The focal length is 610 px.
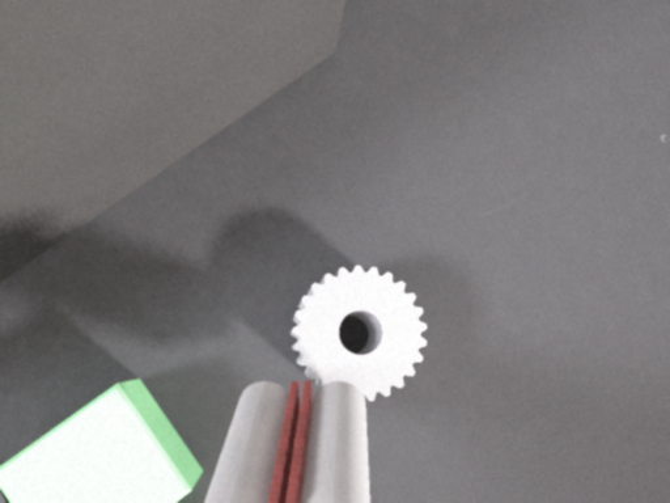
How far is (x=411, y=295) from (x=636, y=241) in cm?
6.9

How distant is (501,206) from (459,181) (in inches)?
0.49

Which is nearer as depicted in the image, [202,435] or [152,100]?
[152,100]

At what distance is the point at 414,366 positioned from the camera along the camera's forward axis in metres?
0.148

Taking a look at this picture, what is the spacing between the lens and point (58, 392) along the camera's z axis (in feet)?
0.458

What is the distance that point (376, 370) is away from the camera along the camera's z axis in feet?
0.416

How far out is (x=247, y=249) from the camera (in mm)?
149

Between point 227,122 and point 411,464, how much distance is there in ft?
0.304

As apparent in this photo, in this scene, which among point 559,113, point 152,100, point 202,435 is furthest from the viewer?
point 559,113

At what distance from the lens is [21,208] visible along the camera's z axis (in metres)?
0.117

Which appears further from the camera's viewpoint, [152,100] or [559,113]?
[559,113]

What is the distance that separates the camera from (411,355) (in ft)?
0.420

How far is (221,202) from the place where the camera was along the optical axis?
150mm

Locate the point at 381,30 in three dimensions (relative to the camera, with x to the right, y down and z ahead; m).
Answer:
(0.012, -0.058, 0.161)

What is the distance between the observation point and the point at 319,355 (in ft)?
0.414

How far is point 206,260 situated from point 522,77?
9.5 centimetres

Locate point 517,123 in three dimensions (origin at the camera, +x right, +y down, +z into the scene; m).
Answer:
(0.048, -0.033, 0.161)
